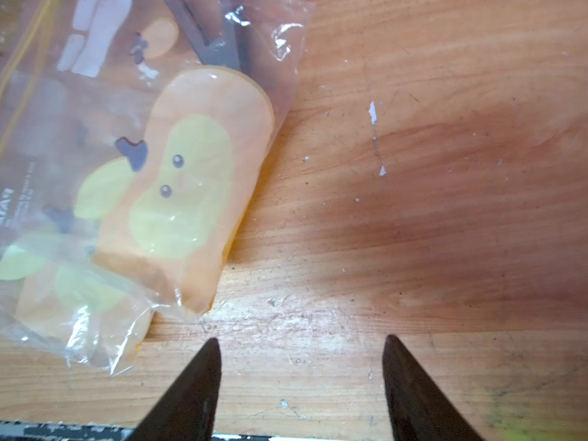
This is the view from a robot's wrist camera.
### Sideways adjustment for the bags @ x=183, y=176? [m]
left: 0.072 m

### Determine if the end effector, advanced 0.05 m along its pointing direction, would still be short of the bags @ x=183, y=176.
yes

